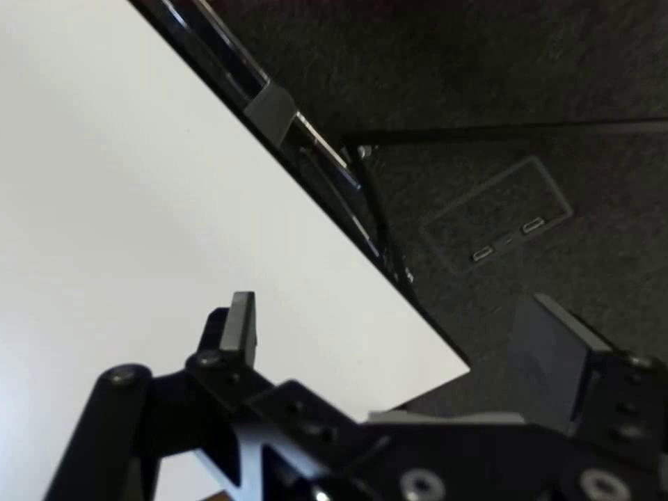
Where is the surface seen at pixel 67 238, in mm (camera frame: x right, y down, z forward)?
(-330, -15, 562)

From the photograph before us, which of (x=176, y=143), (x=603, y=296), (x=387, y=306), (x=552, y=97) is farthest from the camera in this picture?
(x=603, y=296)

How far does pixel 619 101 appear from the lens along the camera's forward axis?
1593 mm

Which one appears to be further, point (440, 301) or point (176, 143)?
point (440, 301)

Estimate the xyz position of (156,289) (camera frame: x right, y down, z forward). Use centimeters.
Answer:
(-22.9, 5.0, 59.3)

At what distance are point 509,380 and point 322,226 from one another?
5.351ft

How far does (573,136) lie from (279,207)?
138.8cm

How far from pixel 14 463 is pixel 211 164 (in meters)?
0.722

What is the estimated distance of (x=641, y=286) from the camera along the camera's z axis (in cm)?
188.0

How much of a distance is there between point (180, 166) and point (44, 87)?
0.161 metres

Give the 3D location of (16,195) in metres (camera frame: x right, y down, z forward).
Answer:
(-0.380, -0.066, 0.537)

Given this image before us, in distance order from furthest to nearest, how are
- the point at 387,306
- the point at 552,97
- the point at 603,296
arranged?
1. the point at 603,296
2. the point at 552,97
3. the point at 387,306

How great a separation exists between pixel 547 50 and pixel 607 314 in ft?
3.385

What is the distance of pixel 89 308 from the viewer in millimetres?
617

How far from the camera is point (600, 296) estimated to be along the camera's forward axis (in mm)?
1908

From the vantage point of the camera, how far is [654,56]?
5.003 ft

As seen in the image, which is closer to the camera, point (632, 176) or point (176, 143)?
point (176, 143)

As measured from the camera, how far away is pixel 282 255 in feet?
1.831

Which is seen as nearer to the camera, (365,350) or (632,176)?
(365,350)

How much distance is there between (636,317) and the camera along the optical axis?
1948mm

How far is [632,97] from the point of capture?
1.584 meters

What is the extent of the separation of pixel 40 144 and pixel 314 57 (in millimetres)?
1190

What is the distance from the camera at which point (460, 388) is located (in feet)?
6.373
